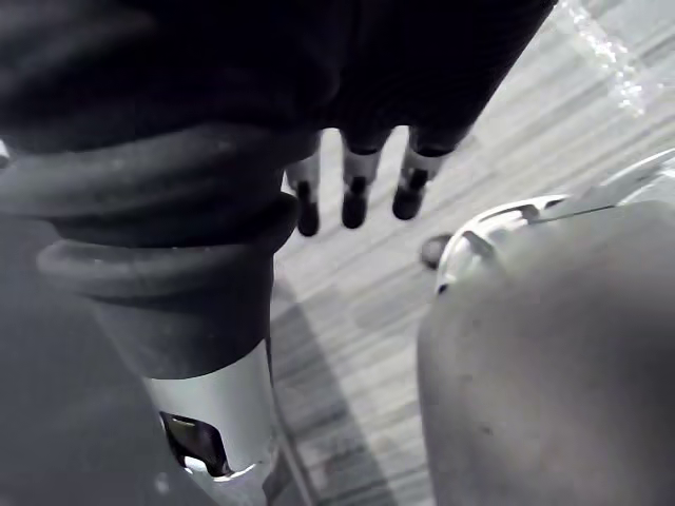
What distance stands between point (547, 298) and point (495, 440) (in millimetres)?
68

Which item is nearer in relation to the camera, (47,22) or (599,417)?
(47,22)

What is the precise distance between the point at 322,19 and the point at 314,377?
0.64 m

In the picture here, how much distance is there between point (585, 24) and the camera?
1.566 ft

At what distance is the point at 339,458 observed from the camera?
1.980 ft

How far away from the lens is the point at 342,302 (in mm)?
614

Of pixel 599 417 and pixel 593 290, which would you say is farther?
pixel 593 290

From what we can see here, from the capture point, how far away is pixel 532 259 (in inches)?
6.89

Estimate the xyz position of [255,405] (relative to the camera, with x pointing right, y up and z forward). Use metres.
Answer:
(-0.017, -0.032, 0.073)

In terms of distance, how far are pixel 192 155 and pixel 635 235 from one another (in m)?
0.19

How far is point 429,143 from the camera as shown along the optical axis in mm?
105

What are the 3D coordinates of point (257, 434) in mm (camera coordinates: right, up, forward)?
(-17, -41, 77)

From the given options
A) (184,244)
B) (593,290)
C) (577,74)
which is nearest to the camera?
(184,244)

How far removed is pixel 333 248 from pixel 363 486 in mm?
444

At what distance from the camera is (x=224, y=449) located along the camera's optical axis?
0.227 ft

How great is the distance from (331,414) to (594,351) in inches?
22.50

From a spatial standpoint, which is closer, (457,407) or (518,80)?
(457,407)

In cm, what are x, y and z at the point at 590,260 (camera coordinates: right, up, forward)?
(11.9, 0.1, 14.6)

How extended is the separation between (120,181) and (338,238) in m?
0.58

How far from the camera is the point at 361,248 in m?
0.60

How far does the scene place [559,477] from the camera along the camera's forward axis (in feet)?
0.30

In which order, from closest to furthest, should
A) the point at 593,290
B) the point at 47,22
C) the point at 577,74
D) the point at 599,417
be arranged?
1. the point at 47,22
2. the point at 599,417
3. the point at 593,290
4. the point at 577,74

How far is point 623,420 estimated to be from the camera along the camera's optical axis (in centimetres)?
9.2
